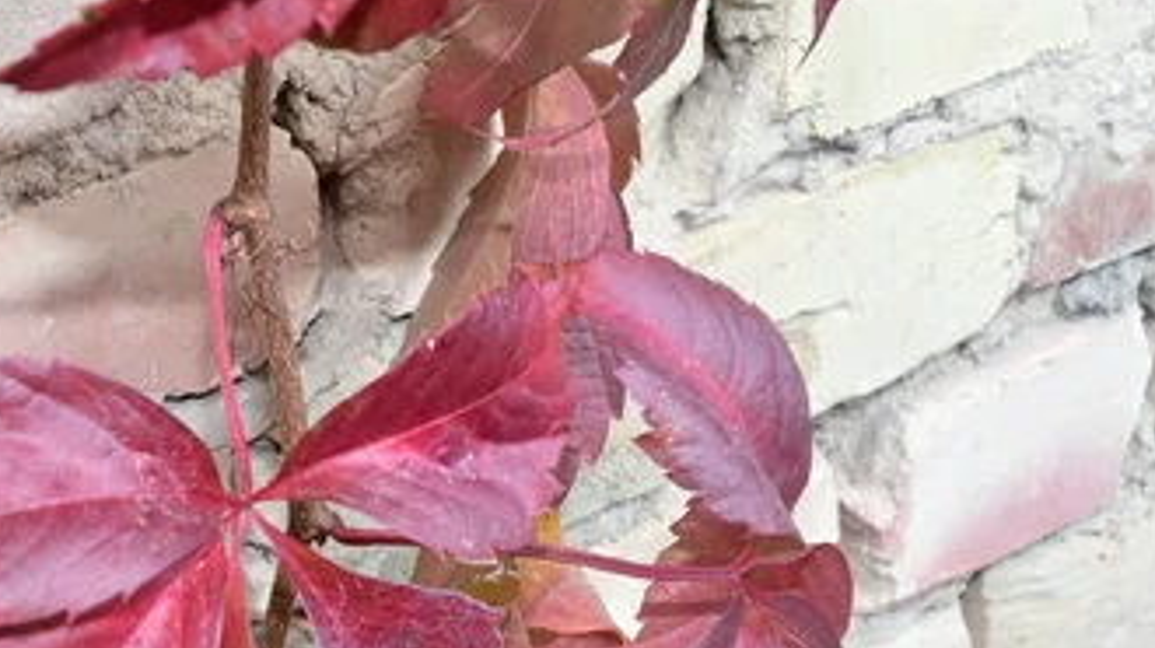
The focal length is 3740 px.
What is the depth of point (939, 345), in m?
1.246
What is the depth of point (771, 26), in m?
1.126
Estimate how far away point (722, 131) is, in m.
1.143
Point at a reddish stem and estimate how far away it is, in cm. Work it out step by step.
Pixel: (225, 345)
Edges: (208, 215), (246, 499)
Span in pixels = √((246 − 208)² + (499 − 215)²) = 287 px
Actual span ≈ 6.7 cm
Distance = focal length × actual span / span in pixels = 3740 × 6.7 / 287 = 87.3 cm
